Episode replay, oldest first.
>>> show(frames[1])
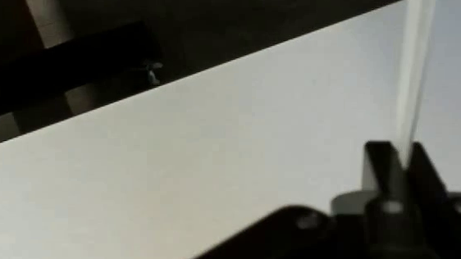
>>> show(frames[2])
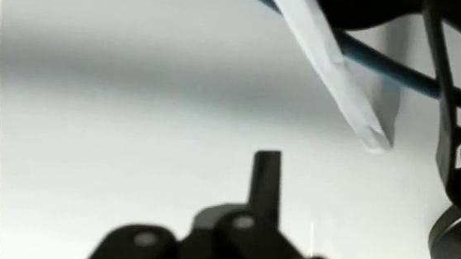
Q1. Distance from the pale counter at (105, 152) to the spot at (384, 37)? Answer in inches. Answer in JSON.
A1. {"answer_in": 7.1}

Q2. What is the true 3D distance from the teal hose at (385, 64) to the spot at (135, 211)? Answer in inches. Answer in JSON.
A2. {"answer_in": 8.9}

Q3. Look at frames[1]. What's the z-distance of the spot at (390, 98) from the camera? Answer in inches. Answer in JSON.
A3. {"answer_in": 12.8}

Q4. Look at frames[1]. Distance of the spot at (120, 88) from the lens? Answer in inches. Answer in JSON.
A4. {"answer_in": 46.1}

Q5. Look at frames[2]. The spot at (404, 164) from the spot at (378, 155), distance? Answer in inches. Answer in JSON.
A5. {"answer_in": 0.7}

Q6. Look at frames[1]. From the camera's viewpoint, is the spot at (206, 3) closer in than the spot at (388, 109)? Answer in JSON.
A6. {"answer": false}

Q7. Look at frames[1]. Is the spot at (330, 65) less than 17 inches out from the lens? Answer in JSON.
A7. {"answer": true}

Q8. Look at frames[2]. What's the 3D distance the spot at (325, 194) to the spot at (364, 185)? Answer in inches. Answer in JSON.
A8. {"answer_in": 1.1}

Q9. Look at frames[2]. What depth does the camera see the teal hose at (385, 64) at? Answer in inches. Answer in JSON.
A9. {"answer_in": 9.6}

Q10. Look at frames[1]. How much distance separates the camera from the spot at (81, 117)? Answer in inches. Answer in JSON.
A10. {"answer_in": 12.3}

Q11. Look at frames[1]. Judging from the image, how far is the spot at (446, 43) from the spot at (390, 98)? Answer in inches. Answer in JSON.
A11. {"answer_in": 1.9}

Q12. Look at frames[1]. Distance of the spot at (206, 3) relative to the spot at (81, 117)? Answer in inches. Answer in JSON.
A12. {"answer_in": 37.8}

